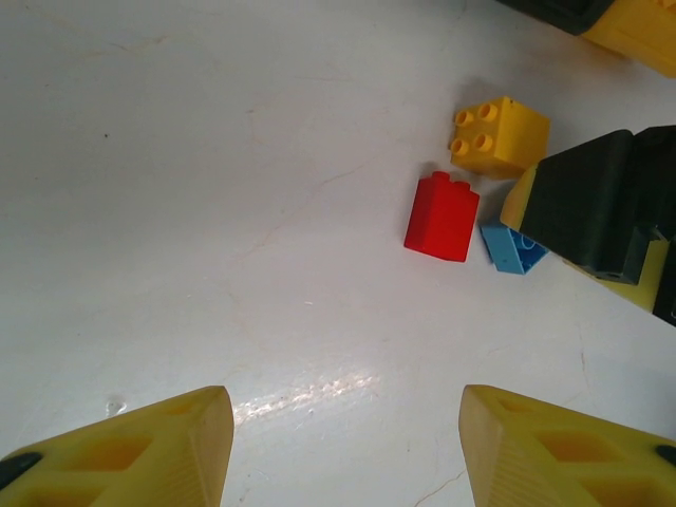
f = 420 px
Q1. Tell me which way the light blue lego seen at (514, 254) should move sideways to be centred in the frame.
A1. Left.

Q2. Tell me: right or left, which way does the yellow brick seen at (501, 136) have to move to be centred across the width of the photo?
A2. Left.

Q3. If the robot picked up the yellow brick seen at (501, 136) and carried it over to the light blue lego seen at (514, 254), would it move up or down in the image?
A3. Down.

